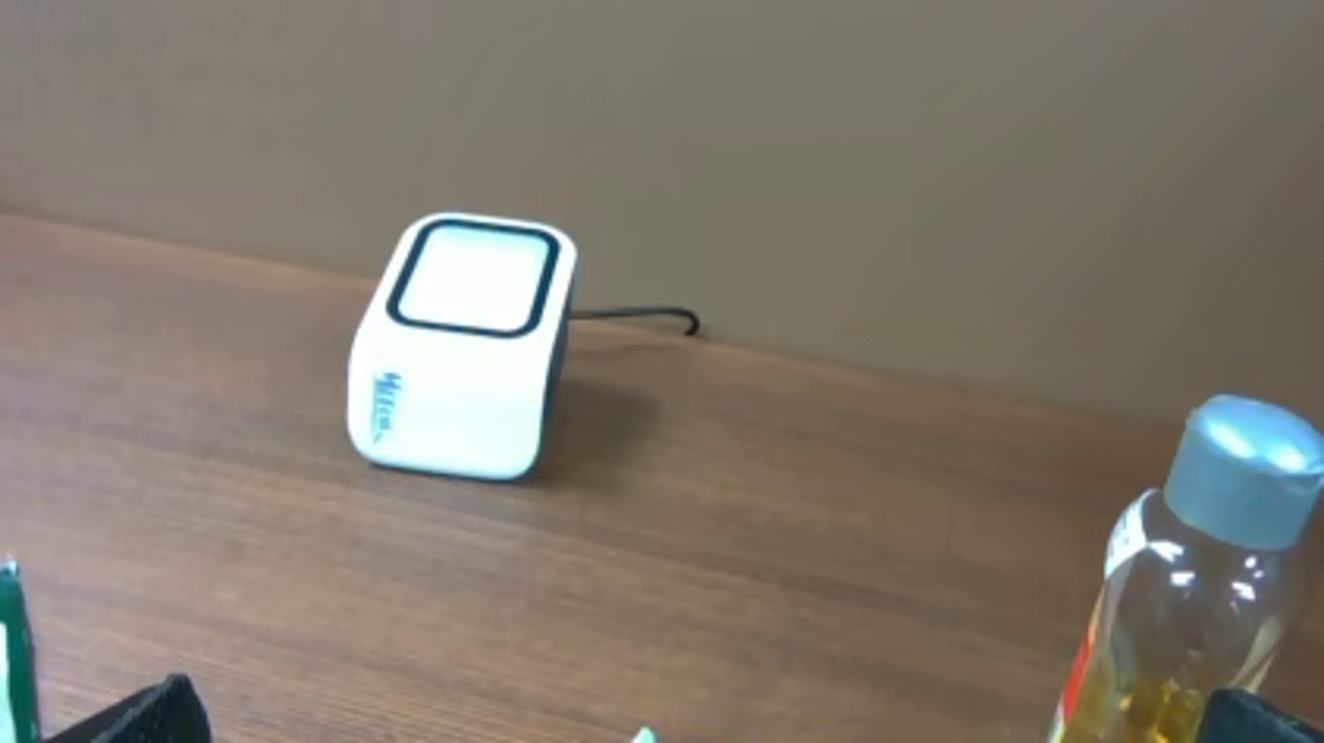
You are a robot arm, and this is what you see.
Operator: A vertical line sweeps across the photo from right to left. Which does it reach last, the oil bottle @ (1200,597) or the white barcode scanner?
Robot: the white barcode scanner
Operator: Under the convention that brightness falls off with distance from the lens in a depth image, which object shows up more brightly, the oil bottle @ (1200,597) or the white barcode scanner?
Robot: the oil bottle
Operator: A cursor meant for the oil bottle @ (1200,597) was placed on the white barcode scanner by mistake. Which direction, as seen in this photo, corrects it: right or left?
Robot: right
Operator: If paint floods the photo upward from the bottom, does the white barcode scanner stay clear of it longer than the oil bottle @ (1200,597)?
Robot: yes
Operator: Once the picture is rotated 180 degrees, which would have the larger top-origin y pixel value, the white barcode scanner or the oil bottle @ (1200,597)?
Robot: the white barcode scanner
